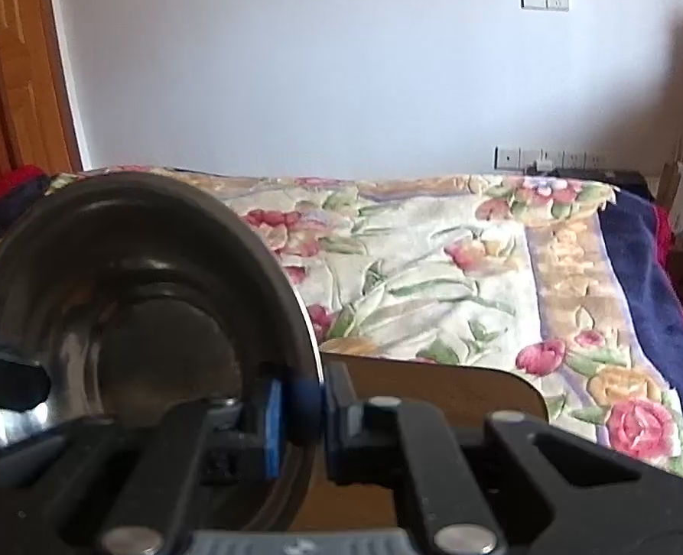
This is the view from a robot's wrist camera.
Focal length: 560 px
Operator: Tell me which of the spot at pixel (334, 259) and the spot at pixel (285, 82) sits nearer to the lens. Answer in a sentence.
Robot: The nearer to the camera, of the spot at pixel (334, 259) and the spot at pixel (285, 82), is the spot at pixel (334, 259).
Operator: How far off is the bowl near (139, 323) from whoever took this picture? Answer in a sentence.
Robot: The camera sees the bowl near (139, 323) at a depth of 0.18 m.
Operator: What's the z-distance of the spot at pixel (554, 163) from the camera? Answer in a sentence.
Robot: In this image, the depth of the spot at pixel (554, 163) is roughly 1.96 m.
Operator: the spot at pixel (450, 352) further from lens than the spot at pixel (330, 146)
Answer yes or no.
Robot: no
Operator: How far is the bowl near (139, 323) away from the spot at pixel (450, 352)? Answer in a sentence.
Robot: The spot at pixel (450, 352) lies at a distance from the bowl near (139, 323) of about 0.69 m.
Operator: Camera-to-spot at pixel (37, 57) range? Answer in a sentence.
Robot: The range from the camera to the spot at pixel (37, 57) is 1.95 m.
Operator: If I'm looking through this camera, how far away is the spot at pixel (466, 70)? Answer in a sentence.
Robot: Along the camera's viewing axis, the spot at pixel (466, 70) is 1.87 m out.
